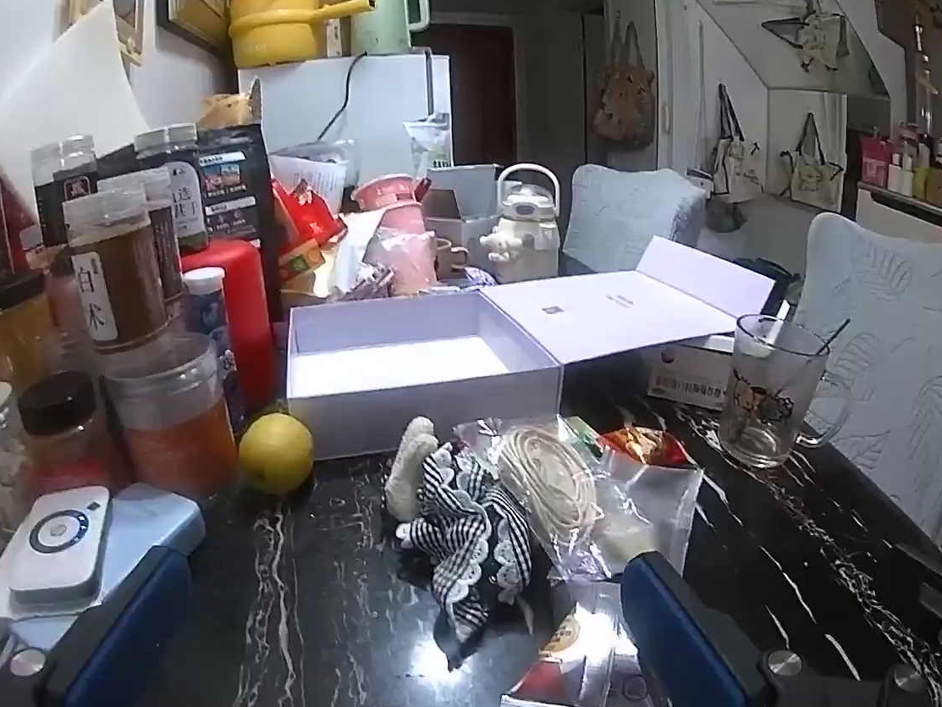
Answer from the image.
Input: If the arm slides the lemon to the left in the image, does that move it toward or away from the flat foil packet at [581, 683]?
Output: away from
Input: If the image is split into two equal columns numbered 0 and 1 from the right, which holds the lemon, column 0 or column 1?
Output: column 1
Input: If the image is cropped to the columns between its right edge and the red canister's center, is the flat foil packet at [581, 683]'s center inside the crop?
Output: yes
Input: Which way, right or left, would the red canister travel in the picture if someone kicked it straight at the plush toy?
Output: right
Input: Would the red snack packet at [644, 444] have to move rightward in the picture to reach its centre?
Output: no
Input: If the wrist camera rolled 180 degrees about its lens axis, on which side of the plush toy would the red snack packet at [644, 444] appear, right or left?
Output: left
